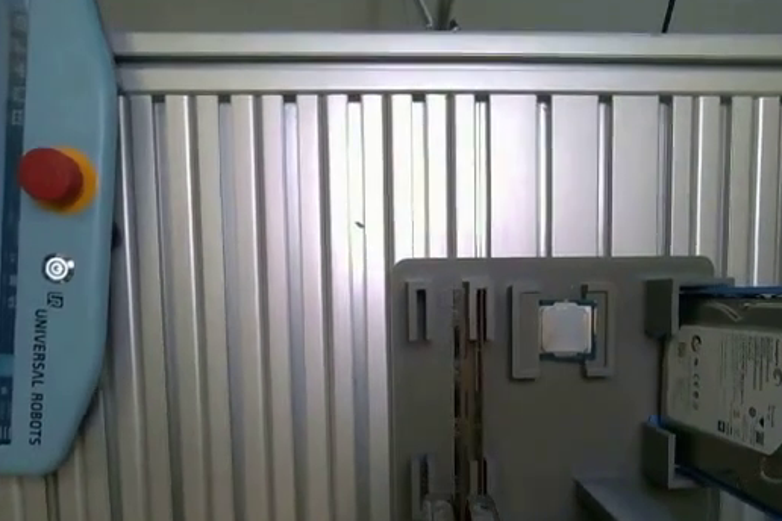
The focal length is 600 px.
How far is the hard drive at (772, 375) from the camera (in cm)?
28.7
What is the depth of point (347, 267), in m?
0.379
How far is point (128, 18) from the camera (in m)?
0.426
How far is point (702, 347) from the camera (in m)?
0.336
